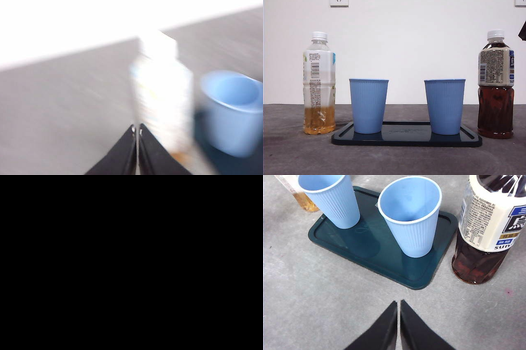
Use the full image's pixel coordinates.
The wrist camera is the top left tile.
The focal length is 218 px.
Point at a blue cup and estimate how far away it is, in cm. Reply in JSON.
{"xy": [238, 109], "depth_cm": 28.7}
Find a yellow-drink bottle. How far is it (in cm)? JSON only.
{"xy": [160, 93], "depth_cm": 23.9}
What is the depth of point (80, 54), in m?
0.68
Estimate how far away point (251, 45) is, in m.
0.62
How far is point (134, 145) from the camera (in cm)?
10.0
